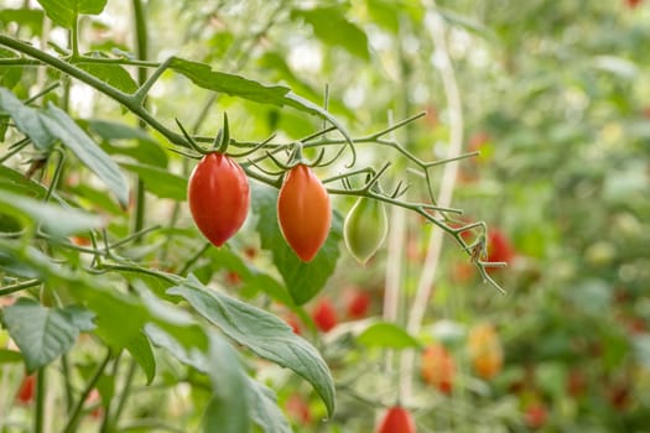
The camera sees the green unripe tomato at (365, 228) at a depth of 66.2 centimetres.
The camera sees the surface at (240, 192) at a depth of 56.6 centimetres.
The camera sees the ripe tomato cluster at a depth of 56.4 centimetres.
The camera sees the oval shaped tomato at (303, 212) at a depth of 57.7 centimetres.
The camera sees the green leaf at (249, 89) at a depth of 54.5 centimetres.
